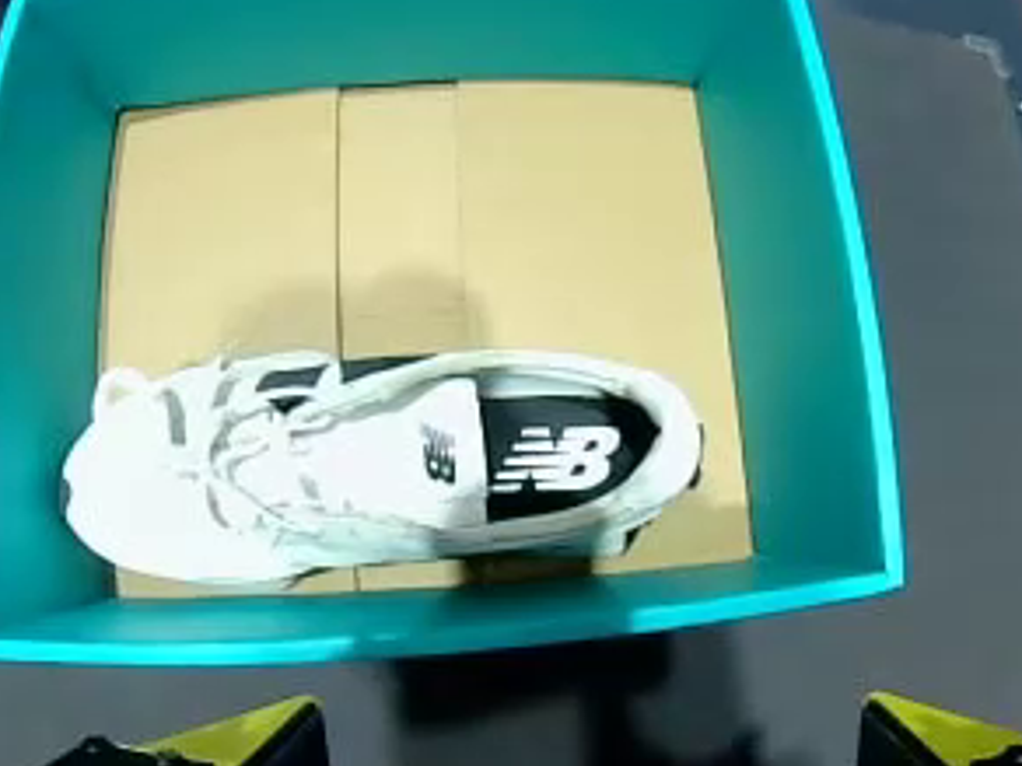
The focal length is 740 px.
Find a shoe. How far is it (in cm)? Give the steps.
Location: (253, 470)
Edges: (381, 367), (384, 563)
Apparent span = sqrt((384 - 381)^2 + (563 - 367)^2) = 196 px
Physical span: about 7.5 cm
Depth = focal length * physical span / apparent span = 740 * 7.5 / 196 = 28.3 cm
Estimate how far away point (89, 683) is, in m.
0.33
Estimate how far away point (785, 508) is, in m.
0.36
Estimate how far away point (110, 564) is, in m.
0.34
